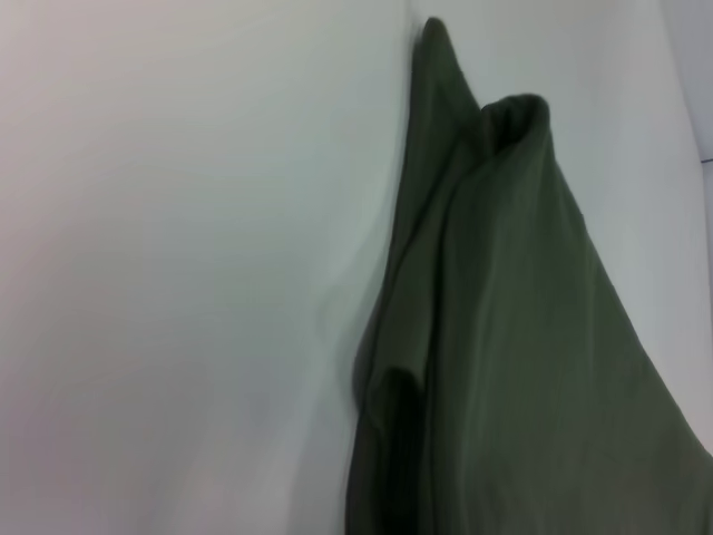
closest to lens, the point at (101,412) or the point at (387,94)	The point at (101,412).
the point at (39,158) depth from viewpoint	129 mm.
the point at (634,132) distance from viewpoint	683 mm.
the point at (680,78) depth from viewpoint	1066 mm.
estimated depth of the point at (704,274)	1012 mm.
